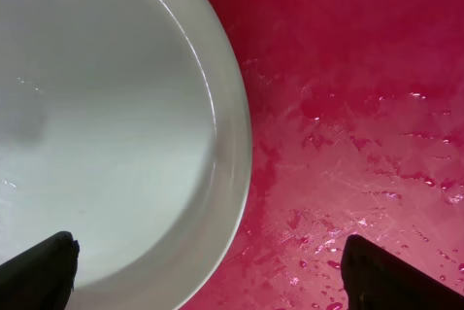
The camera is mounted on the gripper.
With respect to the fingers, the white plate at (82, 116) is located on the left.
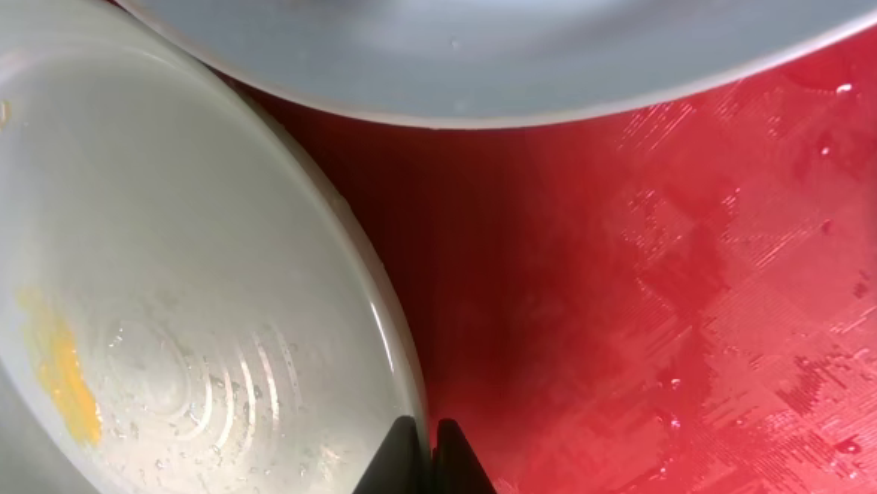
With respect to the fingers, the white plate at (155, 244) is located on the left.
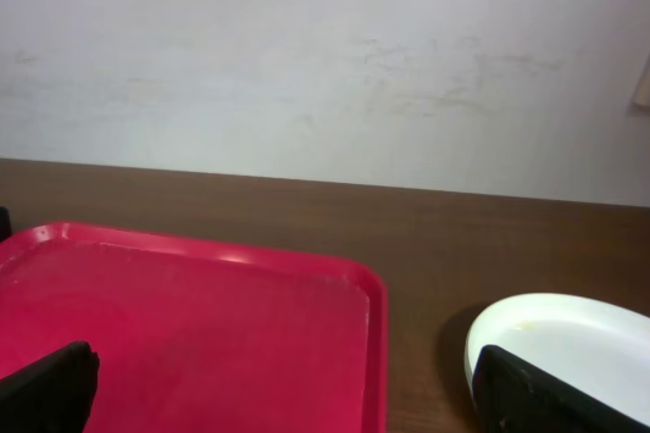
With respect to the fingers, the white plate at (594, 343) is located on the right.
